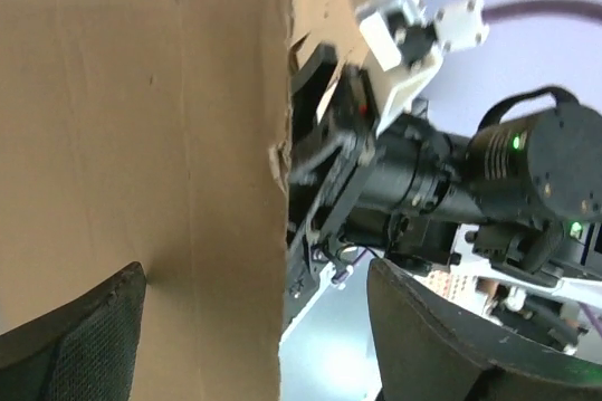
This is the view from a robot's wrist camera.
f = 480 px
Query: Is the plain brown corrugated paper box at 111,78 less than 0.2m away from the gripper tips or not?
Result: Yes
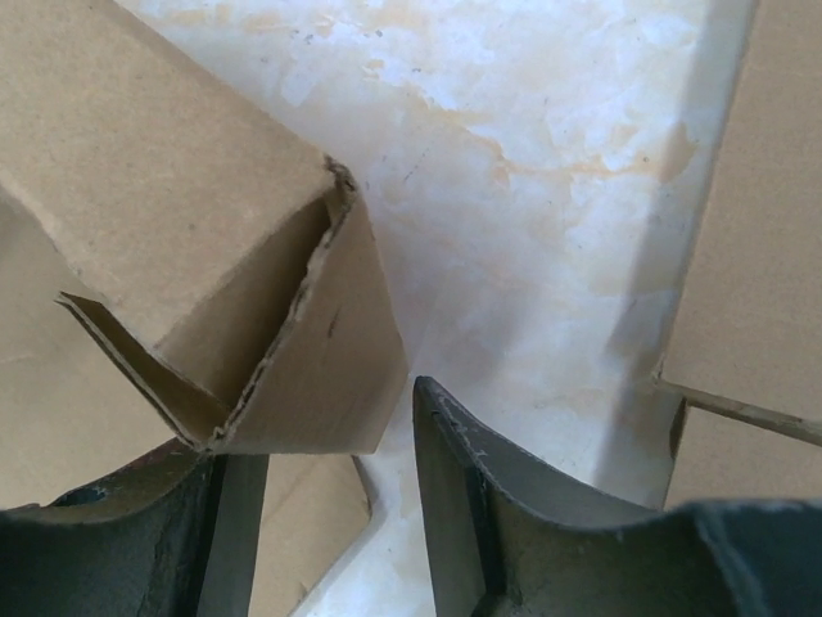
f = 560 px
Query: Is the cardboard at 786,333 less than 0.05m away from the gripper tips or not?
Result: No
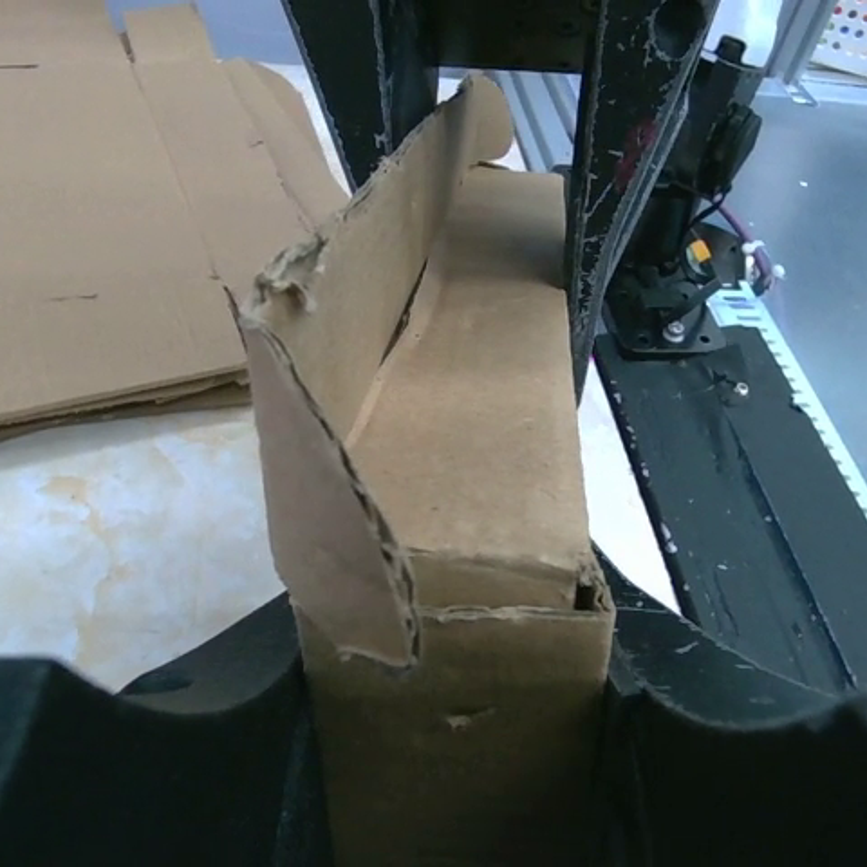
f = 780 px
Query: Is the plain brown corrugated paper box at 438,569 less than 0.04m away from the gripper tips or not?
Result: No
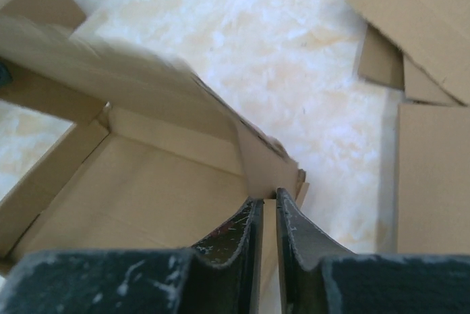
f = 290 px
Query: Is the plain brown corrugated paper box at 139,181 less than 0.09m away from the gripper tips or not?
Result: No
